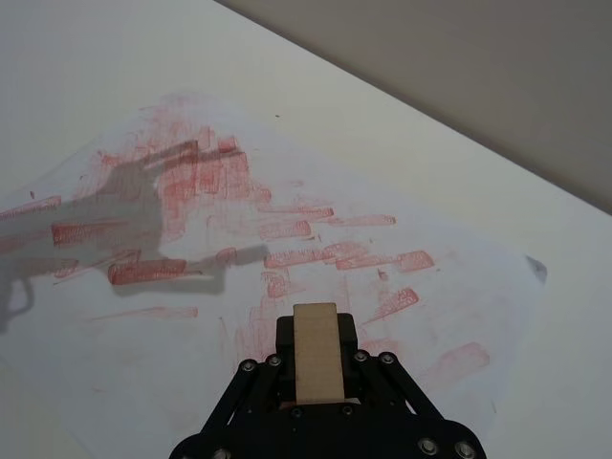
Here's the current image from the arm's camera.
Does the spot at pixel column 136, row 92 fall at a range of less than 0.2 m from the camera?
No

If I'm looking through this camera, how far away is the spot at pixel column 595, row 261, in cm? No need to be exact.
22 cm.

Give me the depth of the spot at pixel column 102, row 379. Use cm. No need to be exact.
The camera is 17 cm from the spot at pixel column 102, row 379.

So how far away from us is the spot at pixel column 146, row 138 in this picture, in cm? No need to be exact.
Around 27 cm.

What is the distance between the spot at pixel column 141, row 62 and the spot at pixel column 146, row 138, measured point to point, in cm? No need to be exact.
My estimate is 10 cm.

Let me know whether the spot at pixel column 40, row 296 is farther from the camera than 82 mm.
Yes

